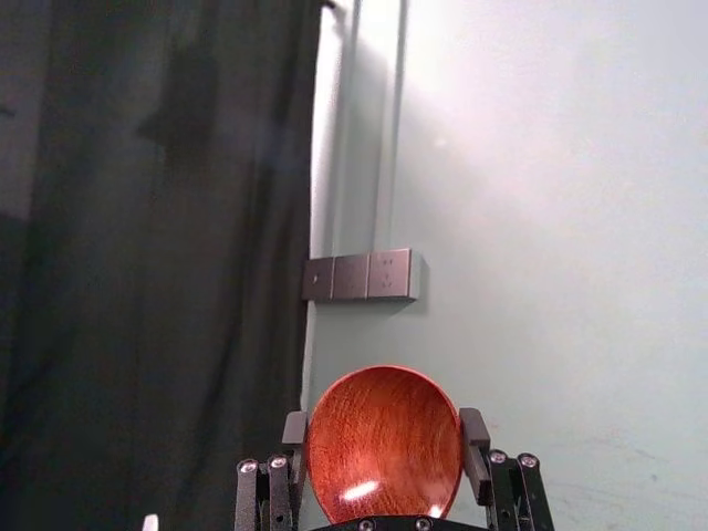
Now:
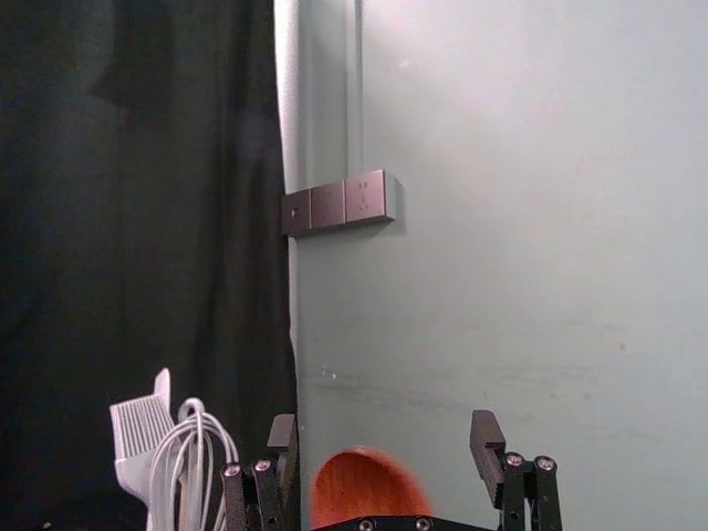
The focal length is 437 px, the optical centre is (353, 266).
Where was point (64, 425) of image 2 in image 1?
[61, 485]
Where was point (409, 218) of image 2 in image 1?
[433, 299]
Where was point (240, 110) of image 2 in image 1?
[273, 171]
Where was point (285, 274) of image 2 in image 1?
[302, 340]
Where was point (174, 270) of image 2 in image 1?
[190, 329]
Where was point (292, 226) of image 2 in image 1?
[313, 292]
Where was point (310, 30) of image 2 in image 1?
[349, 98]
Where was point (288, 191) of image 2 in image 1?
[312, 257]
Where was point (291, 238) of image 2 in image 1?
[311, 303]
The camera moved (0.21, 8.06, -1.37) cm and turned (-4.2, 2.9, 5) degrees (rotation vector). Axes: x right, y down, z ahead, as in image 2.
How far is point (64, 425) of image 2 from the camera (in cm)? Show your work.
Same point in image 1: (61, 485)
Lens distortion: small
Corrected for the turn = (61, 485) rotated by (4.2, -2.9, -5) degrees = (58, 478)
Parallax in y = 478 - 425 = 53 px
Pixels from centre = 478 - 266 = 212 px
Depth = (focal length · move down - pixels from centre · move ahead) / parallax = (437 · 8.06 - 212 · (-1.37)) / 53 = (3522.22 - (-290.44)) / 53 = 3812.66 / 53 = 71.9 cm
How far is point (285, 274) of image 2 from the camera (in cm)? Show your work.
Same point in image 1: (302, 340)
Lens distortion: small
Corrected for the turn = (302, 340) rotated by (4.2, -2.9, -5) degrees = (285, 313)
Parallax in y = 313 - 274 = 39 px
Pixels from centre = 313 - 266 = 47 px
Depth = (focal length · move down - pixels from centre · move ahead) / parallax = (437 · 8.06 - 47 · (-1.37)) / 39 = (3522.22 - (-64.39)) / 39 = 3586.61 / 39 = 92.0 cm
